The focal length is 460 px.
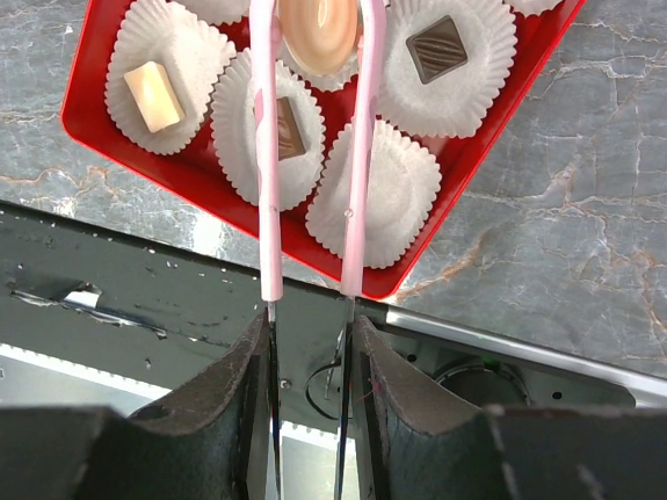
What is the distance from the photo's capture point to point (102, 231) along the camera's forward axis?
0.320m

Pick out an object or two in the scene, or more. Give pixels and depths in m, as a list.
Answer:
- tan oval chocolate [317,17]: 0.134 m
- dark square [436,49]: 0.243 m
- metal rail [529,357]: 0.307 m

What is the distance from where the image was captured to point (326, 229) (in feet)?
0.906

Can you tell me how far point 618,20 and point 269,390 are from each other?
26.1cm

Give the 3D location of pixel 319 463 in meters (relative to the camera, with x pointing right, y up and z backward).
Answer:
(-0.011, -0.172, -0.362)

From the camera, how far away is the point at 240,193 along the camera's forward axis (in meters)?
0.274

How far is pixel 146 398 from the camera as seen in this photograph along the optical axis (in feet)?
1.179

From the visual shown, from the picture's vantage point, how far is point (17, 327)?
0.351 meters

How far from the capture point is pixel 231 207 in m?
0.257

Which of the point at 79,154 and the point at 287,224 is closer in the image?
the point at 287,224

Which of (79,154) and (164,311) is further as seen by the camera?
(164,311)

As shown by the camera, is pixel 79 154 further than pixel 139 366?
No

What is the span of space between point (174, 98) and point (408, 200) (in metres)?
0.154

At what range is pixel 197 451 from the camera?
0.047m

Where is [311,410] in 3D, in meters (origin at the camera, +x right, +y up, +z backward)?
(-0.017, -0.121, -0.342)

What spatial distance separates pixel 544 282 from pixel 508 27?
155 millimetres

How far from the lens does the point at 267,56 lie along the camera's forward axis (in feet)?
0.414

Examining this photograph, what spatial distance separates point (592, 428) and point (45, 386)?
0.436 meters
